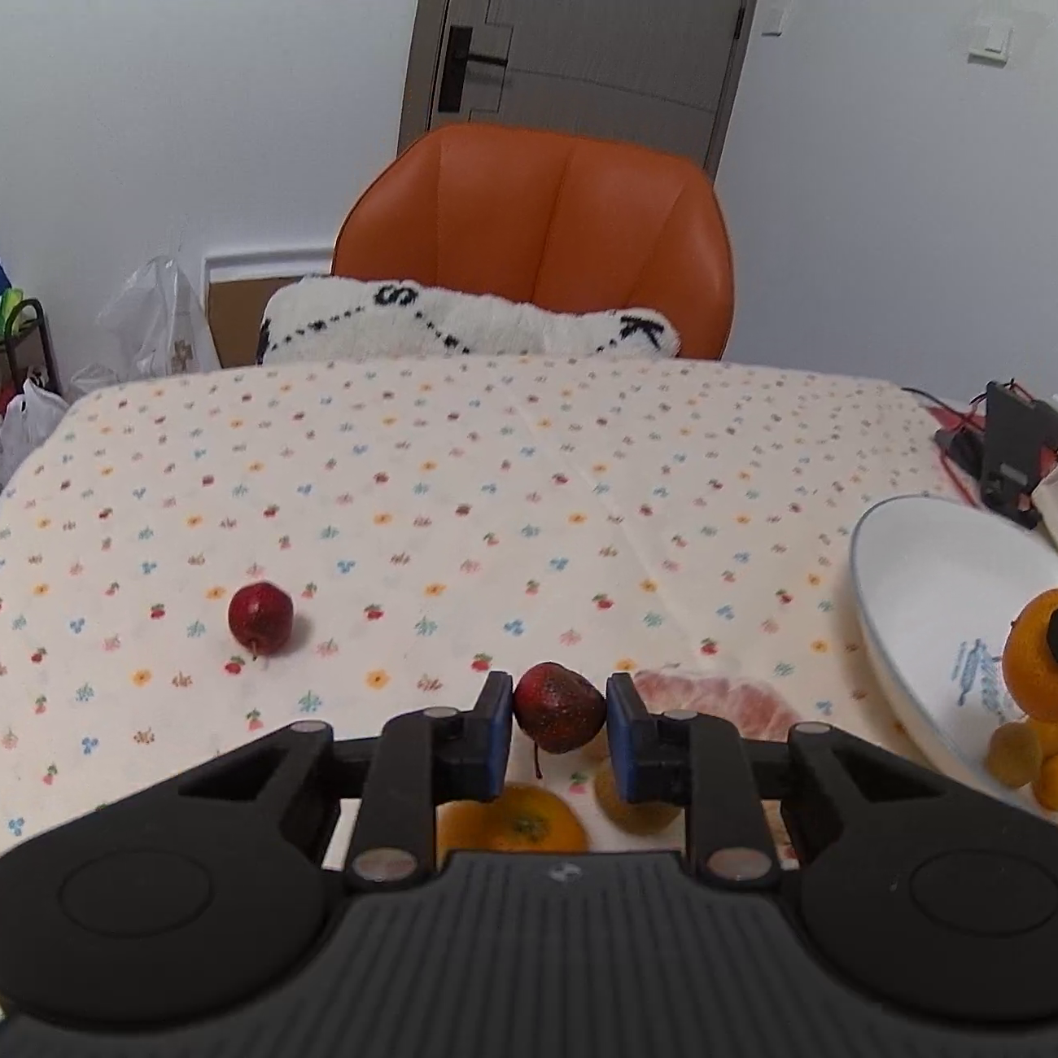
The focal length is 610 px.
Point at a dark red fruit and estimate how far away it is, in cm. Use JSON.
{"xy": [557, 706], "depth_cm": 14.2}
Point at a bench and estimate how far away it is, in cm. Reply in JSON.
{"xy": [487, 455], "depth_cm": 31.2}
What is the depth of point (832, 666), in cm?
23.4
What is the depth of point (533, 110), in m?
1.252
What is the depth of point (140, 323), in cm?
106.3
